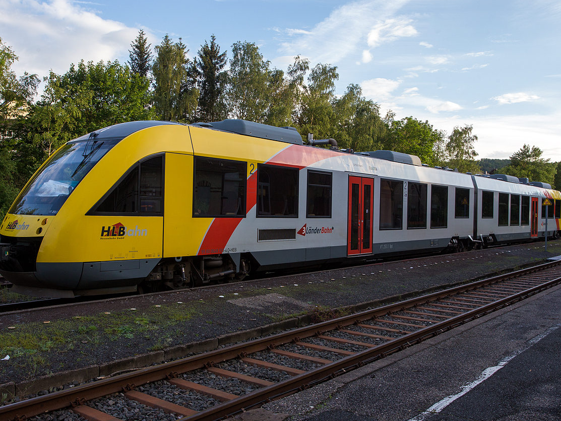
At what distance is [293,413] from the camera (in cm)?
395

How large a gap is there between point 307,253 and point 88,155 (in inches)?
229

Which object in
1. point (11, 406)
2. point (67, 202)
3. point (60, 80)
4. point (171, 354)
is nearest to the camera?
point (11, 406)

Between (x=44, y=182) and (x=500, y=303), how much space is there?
8.83m

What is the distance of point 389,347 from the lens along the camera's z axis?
19.7 ft

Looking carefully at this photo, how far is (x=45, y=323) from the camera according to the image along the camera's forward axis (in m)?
6.13

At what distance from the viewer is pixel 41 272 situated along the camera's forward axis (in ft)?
23.2

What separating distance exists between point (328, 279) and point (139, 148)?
5.32 meters

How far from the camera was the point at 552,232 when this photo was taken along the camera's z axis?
94.1 feet

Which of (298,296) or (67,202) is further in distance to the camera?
(298,296)

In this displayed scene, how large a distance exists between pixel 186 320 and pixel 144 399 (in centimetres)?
238

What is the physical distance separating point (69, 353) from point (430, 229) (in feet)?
45.4

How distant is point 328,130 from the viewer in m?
44.4

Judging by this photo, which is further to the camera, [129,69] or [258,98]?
[258,98]

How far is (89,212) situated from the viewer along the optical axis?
7.31 metres

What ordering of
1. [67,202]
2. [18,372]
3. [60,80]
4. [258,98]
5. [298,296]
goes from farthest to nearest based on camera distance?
[258,98], [60,80], [298,296], [67,202], [18,372]

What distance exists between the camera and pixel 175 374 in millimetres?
4824

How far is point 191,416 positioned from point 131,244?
465cm

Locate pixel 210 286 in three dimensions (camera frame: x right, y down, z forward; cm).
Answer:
(-139, 152, 912)

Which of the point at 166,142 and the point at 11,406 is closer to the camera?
the point at 11,406

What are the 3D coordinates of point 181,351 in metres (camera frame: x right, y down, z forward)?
(-1.20, 1.71, 5.53)

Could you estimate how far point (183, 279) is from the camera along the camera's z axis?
29.1 feet

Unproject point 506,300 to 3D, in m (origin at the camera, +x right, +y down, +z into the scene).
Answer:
(4.60, 1.84, 9.32)
